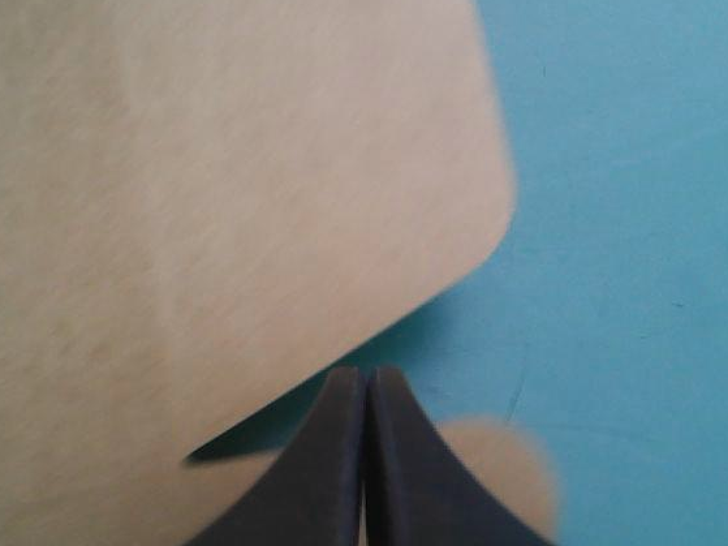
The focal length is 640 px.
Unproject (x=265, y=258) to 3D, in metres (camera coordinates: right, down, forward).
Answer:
(-0.032, -0.005, 0.207)

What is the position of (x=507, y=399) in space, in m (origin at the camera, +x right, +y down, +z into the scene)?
(0.045, 0.039, 0.203)

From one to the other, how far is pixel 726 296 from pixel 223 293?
0.164 m

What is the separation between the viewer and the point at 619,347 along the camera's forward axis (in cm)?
20.9

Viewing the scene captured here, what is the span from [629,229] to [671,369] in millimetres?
48

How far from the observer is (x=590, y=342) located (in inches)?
8.25

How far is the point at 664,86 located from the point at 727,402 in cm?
11.8

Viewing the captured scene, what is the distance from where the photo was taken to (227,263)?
0.207 m

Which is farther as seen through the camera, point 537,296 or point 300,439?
point 537,296

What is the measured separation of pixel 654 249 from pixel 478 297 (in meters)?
0.063

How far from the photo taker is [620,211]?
22.6 cm

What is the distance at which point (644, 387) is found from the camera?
0.672 feet

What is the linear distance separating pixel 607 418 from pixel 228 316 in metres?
0.121

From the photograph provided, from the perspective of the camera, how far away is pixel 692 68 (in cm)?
24.8

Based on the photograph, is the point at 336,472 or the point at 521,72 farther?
the point at 521,72

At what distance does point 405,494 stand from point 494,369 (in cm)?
13.3

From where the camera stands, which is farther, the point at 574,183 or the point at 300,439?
the point at 574,183

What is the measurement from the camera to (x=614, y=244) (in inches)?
8.73

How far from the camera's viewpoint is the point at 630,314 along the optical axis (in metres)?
0.213

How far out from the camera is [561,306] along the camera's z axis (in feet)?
0.701

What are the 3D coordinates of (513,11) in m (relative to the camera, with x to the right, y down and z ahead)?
(0.059, -0.104, 0.252)
